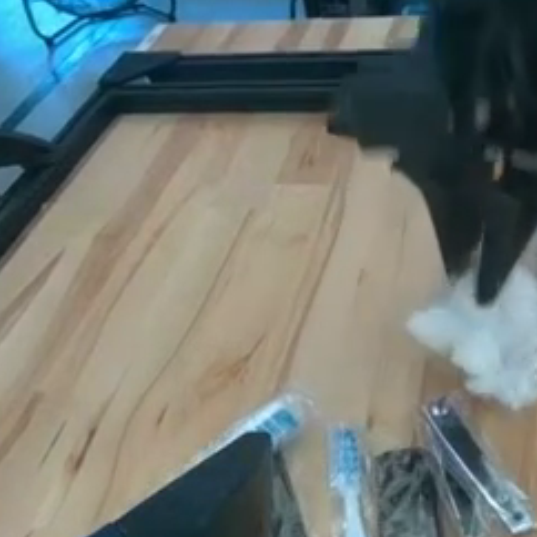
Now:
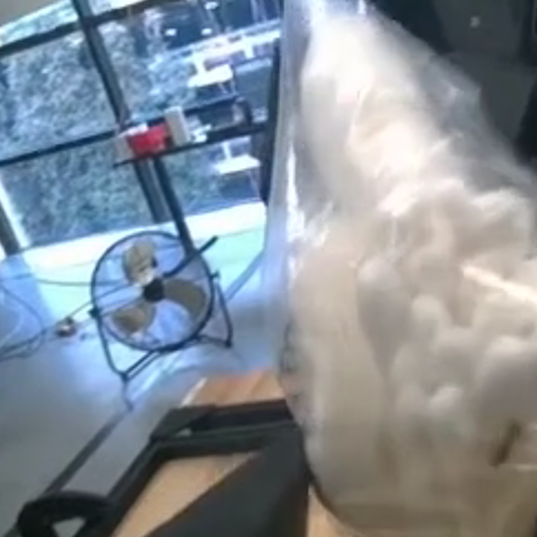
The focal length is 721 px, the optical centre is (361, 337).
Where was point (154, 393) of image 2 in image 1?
[84, 66]
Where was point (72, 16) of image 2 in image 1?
out of view
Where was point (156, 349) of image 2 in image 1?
[86, 15]
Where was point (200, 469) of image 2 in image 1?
[161, 129]
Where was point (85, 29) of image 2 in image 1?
out of view
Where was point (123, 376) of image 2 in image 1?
[48, 41]
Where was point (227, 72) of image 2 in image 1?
out of view
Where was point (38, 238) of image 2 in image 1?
out of view
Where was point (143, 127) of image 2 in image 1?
out of view
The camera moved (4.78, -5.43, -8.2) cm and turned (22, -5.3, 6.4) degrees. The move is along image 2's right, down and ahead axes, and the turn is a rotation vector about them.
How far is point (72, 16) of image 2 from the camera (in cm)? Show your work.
Match in image 1: out of view, so can't triangulate
Depth by eye ~ 425.8 cm
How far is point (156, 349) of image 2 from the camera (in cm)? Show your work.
Match in image 1: (86, 15)
Lens distortion: small
Without the rotation = (86, 15) rotated by (-22, 5.3, -6.4) degrees = (163, 340)
Parallax in y = 340 - 349 = -9 px, too small to triangulate
Depth by eye ~ 343.3 cm
